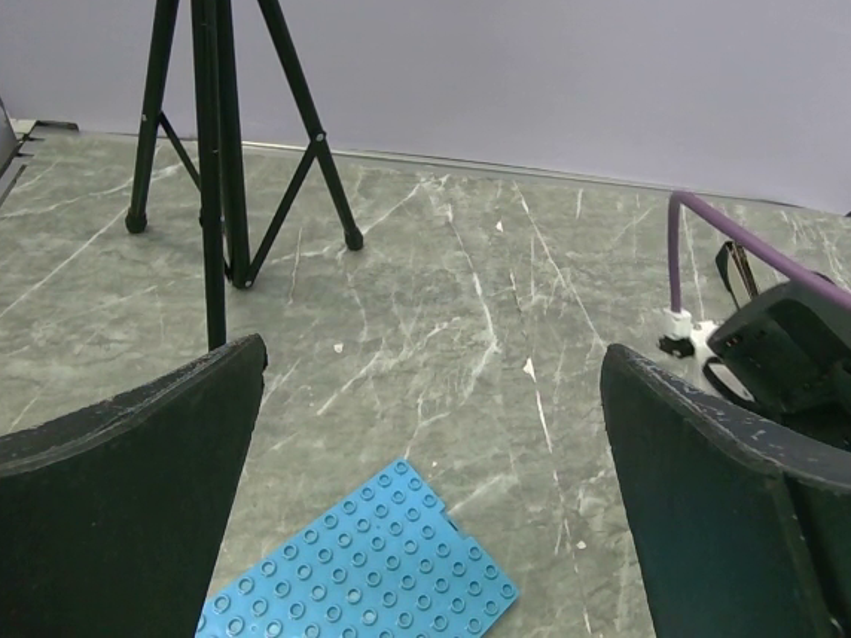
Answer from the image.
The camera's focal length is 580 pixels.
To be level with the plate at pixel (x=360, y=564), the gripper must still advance 1.9 cm.
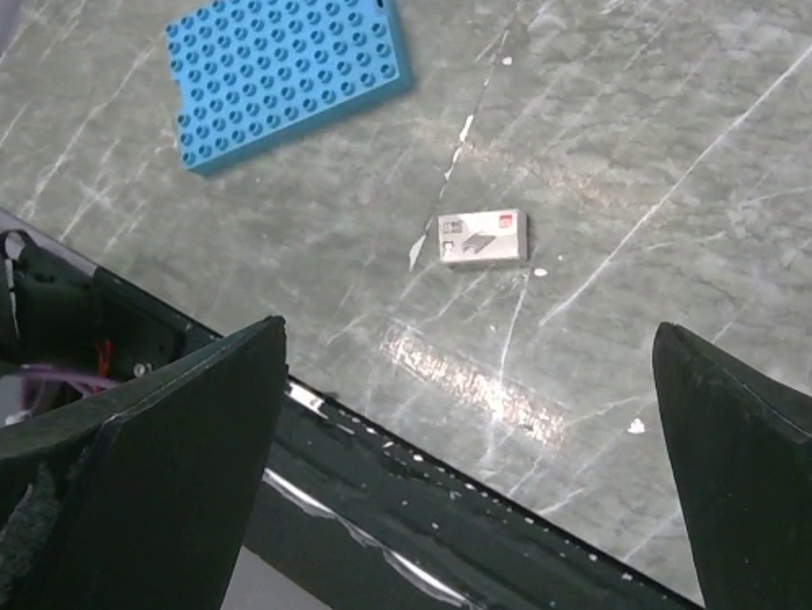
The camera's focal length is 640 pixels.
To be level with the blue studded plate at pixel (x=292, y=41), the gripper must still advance 33.4 cm.
